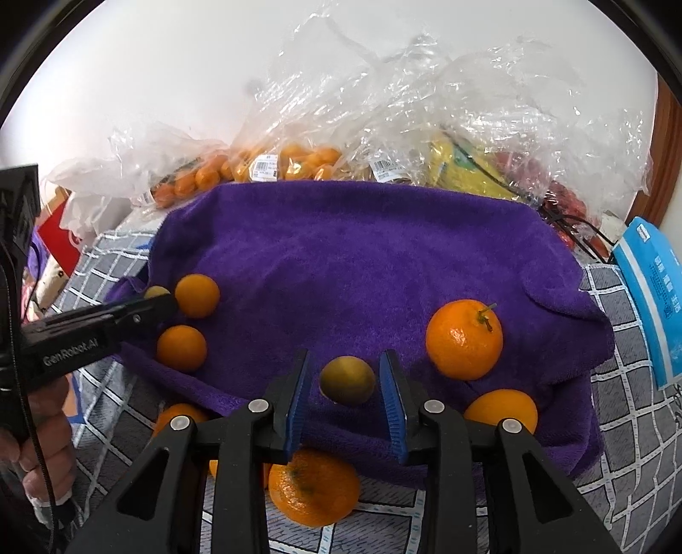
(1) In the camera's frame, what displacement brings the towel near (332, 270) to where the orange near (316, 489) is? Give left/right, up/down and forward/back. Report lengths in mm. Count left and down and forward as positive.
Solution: [2, 96, -116]
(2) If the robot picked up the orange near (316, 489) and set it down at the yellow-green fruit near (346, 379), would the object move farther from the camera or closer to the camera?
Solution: farther
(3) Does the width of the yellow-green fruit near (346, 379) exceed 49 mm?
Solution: No
